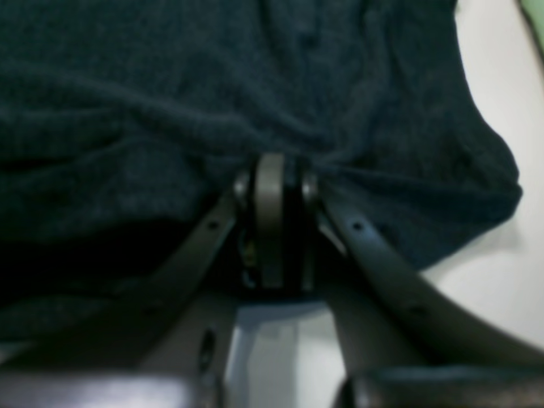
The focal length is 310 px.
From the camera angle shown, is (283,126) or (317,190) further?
(283,126)

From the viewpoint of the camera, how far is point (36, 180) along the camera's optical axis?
0.121 m

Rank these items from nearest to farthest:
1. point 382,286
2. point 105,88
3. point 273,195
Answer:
point 382,286
point 273,195
point 105,88

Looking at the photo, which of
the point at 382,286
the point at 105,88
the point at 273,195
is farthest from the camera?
the point at 105,88

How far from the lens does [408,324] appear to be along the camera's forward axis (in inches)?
2.06

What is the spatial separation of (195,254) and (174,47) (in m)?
0.132

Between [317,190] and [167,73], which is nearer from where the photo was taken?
[317,190]

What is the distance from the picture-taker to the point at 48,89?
139 millimetres

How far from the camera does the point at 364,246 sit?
2.90 inches

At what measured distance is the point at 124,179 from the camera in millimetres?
128

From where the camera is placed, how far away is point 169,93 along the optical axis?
154 millimetres

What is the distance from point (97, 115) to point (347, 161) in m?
0.118

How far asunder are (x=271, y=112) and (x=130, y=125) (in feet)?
0.219

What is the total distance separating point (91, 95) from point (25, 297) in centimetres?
8.7

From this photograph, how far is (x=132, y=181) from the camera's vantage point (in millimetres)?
128

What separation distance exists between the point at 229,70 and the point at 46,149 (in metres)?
0.091

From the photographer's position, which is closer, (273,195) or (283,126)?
(273,195)

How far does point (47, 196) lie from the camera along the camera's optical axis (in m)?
0.121

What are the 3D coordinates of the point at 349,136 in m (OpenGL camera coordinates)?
(0.042, 0.036, -0.167)

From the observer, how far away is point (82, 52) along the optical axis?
5.94 inches

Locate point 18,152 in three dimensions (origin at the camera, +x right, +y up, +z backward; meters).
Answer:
(-0.099, 0.020, -0.126)

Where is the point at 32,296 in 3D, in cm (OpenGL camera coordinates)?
(-8.7, -3.4, -11.5)
